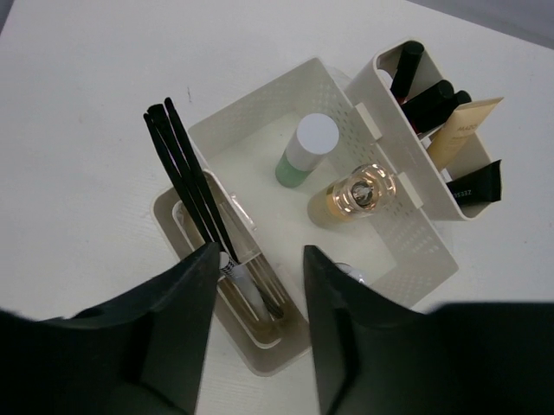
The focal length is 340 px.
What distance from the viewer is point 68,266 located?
31.3 centimetres

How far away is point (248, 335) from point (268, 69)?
0.273 metres

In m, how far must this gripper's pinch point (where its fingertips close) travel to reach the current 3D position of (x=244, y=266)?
0.060

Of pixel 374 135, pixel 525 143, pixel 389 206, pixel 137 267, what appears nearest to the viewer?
pixel 374 135

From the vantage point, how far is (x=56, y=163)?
32.3cm

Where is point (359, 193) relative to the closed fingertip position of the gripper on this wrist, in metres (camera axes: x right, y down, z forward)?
(0.069, -0.031, 0.099)

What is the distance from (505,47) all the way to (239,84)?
32.2cm

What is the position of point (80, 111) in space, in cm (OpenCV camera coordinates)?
(-19.2, -10.1, 33.2)

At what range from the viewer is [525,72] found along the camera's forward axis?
1.306ft

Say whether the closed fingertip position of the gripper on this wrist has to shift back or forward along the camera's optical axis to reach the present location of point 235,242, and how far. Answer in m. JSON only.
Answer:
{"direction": "forward", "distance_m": 0.066}

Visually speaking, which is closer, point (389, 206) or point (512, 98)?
point (389, 206)

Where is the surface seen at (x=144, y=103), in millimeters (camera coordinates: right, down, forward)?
(-131, -111, 340)

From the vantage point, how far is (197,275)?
113mm

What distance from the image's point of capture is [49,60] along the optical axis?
334 mm

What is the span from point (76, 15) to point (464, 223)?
1.517 ft

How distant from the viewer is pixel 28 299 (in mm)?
305

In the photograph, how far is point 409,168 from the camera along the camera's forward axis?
237 mm

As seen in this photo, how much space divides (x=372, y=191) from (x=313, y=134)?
0.061 metres

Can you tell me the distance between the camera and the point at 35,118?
32.6cm

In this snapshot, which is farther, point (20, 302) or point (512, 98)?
point (512, 98)

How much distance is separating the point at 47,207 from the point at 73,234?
0.036m

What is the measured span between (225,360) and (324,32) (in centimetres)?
36.0

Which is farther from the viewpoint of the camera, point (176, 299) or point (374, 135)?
point (374, 135)

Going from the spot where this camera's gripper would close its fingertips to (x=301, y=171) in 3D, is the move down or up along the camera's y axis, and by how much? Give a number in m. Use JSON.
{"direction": "up", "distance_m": 0.051}

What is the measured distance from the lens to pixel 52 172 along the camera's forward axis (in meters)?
0.321

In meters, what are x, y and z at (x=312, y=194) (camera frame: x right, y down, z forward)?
(0.040, -0.019, 0.345)

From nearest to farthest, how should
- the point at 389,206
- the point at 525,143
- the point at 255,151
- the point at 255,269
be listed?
the point at 255,269 < the point at 389,206 < the point at 255,151 < the point at 525,143
